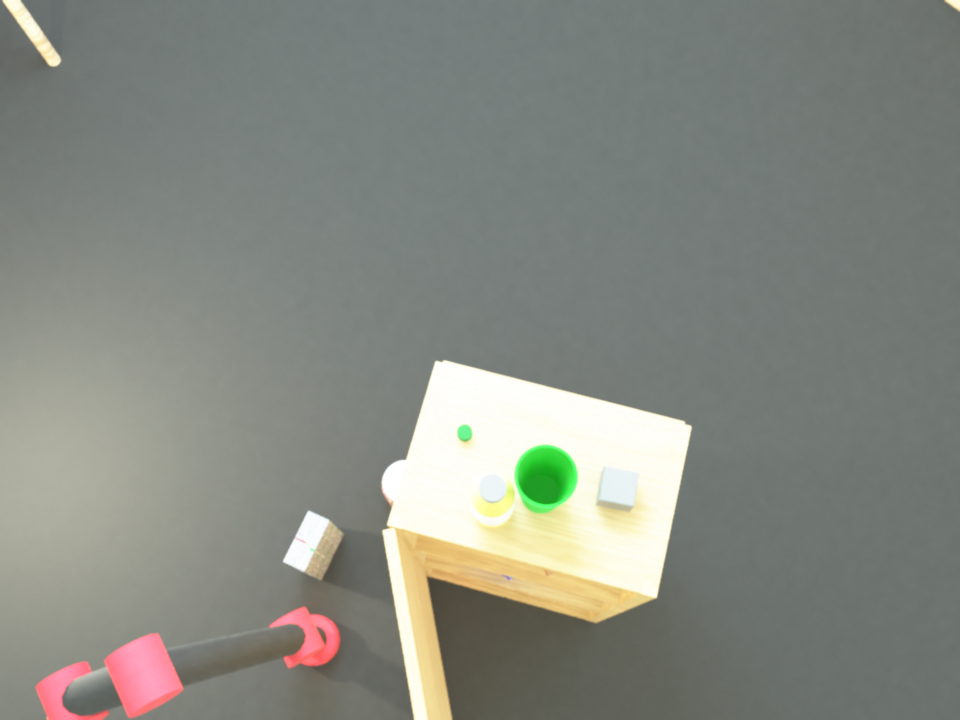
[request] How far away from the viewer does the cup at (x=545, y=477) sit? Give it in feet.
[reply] 3.7 ft
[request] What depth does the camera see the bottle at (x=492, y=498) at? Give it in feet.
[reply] 3.3 ft
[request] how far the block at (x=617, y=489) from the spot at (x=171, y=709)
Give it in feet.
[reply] 3.3 ft
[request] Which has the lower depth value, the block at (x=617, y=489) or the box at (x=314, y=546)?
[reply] The block
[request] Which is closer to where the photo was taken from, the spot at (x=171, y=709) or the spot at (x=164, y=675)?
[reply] The spot at (x=164, y=675)
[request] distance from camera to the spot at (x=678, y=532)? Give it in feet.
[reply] 5.7 ft
